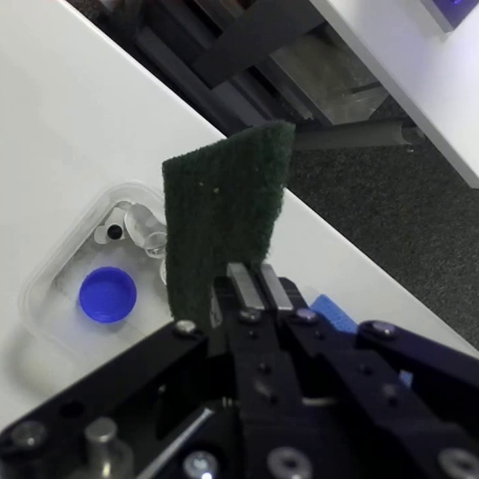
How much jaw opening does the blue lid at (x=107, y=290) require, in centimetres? approximately 3.8 centimetres
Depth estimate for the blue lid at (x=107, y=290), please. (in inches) approximately 13.2 inches
